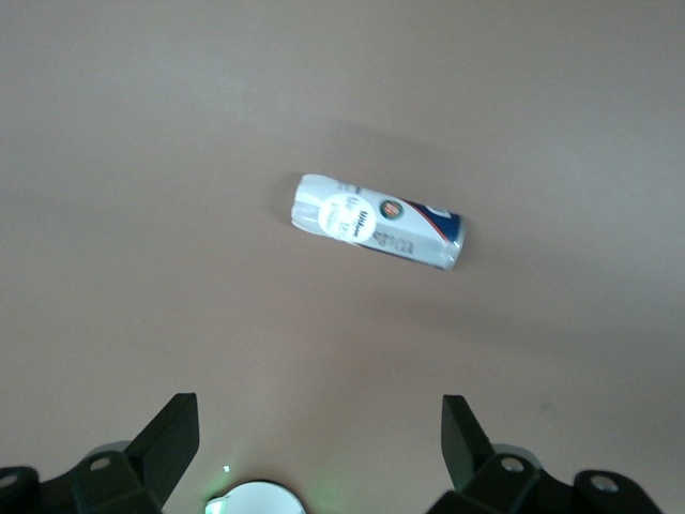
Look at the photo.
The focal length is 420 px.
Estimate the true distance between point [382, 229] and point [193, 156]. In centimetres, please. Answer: 28
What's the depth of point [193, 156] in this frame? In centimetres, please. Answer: 57
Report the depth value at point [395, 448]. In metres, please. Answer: 0.67
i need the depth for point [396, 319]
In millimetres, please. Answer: 614
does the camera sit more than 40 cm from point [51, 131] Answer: Yes.
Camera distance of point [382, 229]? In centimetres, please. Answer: 51
